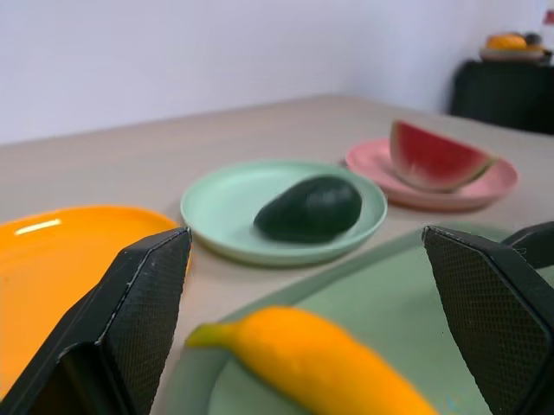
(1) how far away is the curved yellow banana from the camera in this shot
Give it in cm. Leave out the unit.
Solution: 15.5
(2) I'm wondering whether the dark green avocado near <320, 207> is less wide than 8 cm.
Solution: yes
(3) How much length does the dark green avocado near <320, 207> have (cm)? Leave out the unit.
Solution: 8.4
